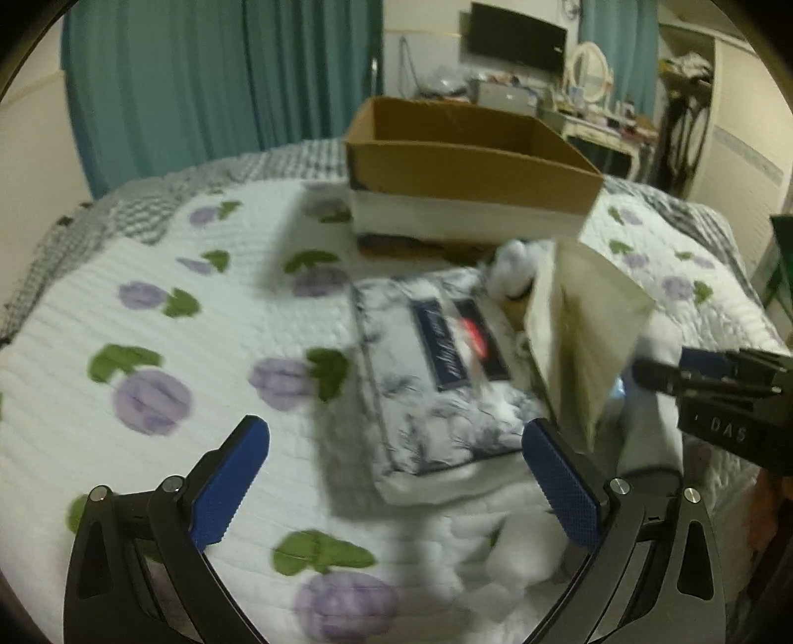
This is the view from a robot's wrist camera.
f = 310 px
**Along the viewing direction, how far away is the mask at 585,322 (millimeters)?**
The mask at 585,322 sits about 137 mm away.

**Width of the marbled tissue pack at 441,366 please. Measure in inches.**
It measures about 2.9 in.

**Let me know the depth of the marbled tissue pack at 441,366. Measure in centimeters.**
Maybe 13.2 cm.

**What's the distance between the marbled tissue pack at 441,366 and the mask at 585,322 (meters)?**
The distance is about 0.081 m.

